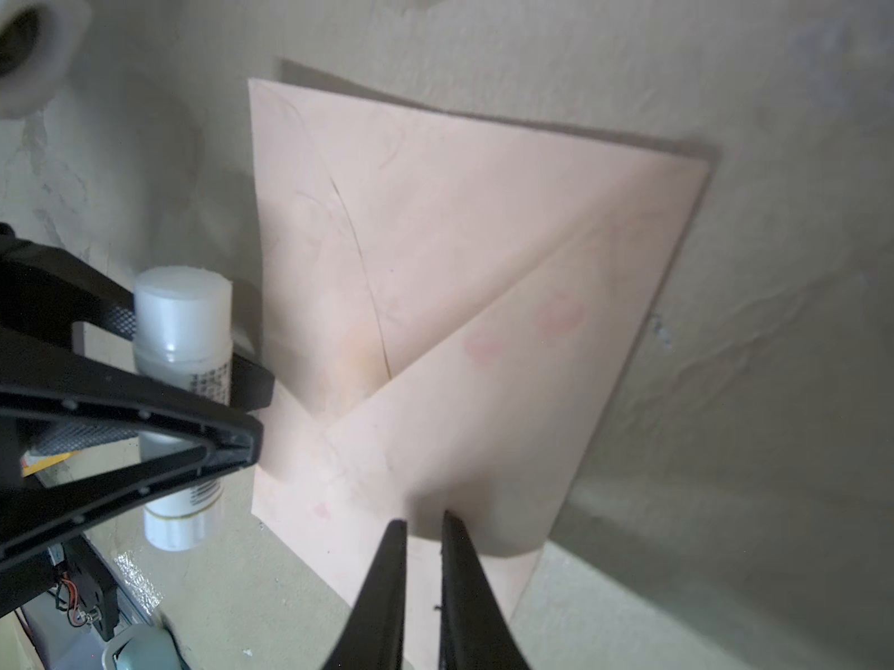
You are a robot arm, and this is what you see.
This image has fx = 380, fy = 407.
Prompt: Would moving the white cylindrical barcode-labelled tube at x=182, y=343 a bit to the left, as the camera sees it, bring it sideways closer to the envelope at x=470, y=247?
Response: no

Prompt: Which direction, right or left from the camera's perspective, does the white cylindrical barcode-labelled tube at x=182, y=343 travel if someone pushes it directly away from the envelope at x=470, y=247?
Response: left

